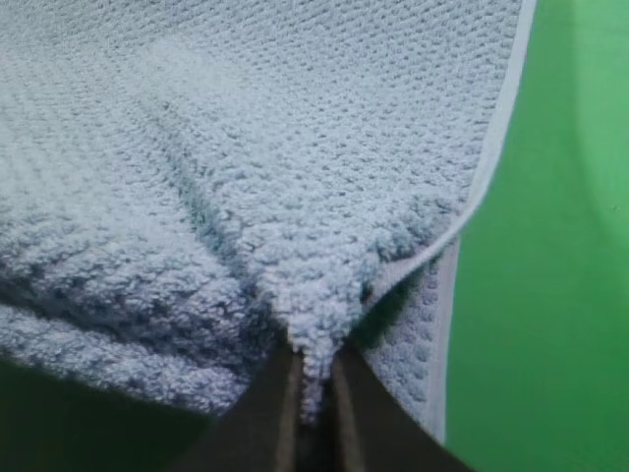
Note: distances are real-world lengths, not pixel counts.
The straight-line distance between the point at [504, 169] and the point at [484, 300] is 0.08 m.
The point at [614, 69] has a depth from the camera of 0.28 m.
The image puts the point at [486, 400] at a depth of 0.25 m.
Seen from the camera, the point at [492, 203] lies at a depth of 0.28 m.
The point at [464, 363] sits 0.26 m from the camera.
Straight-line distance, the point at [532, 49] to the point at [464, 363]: 0.19 m.
